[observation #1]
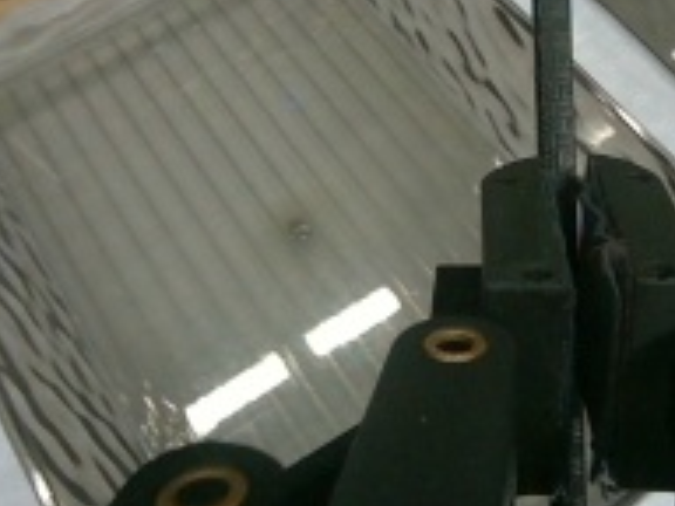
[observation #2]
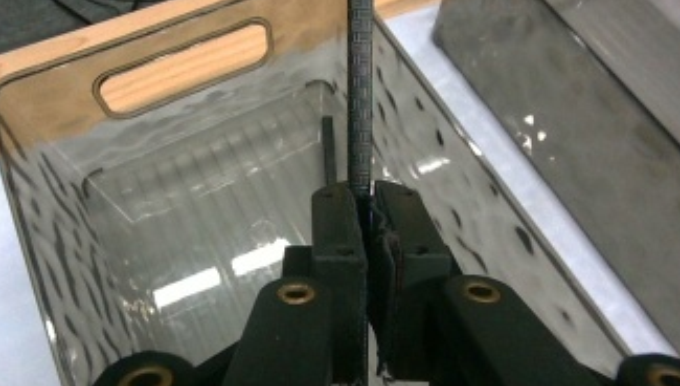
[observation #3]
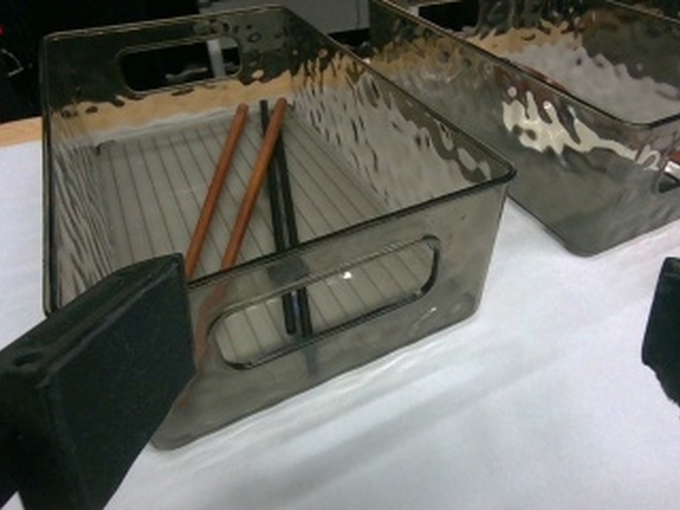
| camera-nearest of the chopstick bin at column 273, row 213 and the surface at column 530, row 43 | The chopstick bin at column 273, row 213 |
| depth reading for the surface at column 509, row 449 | 16.6 centimeters |
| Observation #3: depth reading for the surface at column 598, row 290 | 22.1 centimeters |
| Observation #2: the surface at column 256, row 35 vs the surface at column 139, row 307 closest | The surface at column 139, row 307 |
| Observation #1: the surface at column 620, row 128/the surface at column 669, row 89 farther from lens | The surface at column 669, row 89 |
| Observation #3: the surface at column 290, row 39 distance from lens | 34.1 centimeters |
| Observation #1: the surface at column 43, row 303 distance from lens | 25.5 centimeters |
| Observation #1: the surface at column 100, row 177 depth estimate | 29.0 centimeters |
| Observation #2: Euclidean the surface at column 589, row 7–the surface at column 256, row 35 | 21.9 centimeters |
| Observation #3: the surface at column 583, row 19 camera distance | 35.2 centimeters |
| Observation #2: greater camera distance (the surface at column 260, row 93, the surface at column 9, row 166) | The surface at column 260, row 93 |
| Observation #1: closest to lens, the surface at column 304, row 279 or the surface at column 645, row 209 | The surface at column 645, row 209 |
